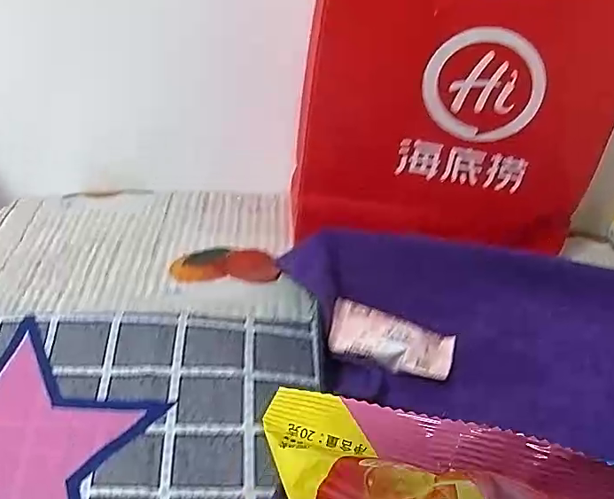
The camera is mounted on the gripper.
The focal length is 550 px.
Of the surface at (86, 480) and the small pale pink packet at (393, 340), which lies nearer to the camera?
the surface at (86, 480)
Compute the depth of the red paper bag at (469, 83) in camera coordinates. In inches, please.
around 13.5 in
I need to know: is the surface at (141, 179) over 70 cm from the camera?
no
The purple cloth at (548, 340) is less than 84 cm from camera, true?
yes
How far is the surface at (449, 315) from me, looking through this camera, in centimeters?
around 36.5 cm
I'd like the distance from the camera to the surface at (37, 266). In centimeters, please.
around 38.5 cm
